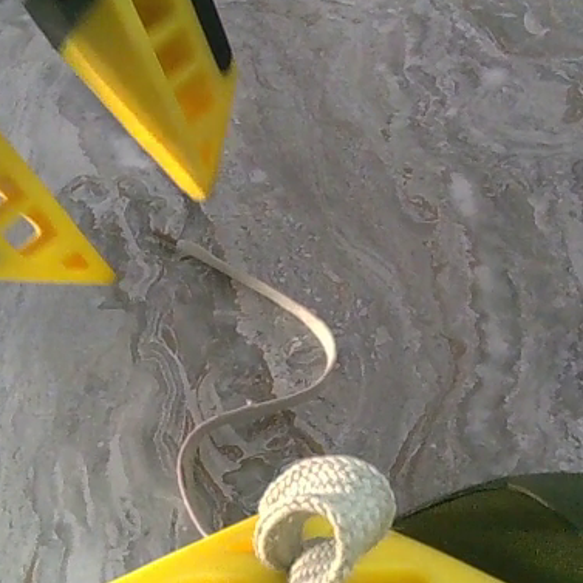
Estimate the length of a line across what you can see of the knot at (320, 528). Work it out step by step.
Real size ≈ 1.2 cm
Opposite edges: (270, 485), (356, 558)
Size in pixels = √((356 - 270)² + (558 - 485)²) = 113 px
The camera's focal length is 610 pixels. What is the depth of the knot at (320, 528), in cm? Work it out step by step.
Distance = focal length × real size / size in pixels = 610 × 1.2 / 113 = 6.5 cm
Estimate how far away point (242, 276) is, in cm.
30.5
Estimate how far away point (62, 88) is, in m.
0.407
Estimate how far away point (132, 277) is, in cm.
30.9
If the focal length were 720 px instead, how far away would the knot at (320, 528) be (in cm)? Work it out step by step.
Distance = focal length × real size / size in pixels = 720 × 1.2 / 113 = 7.6 cm
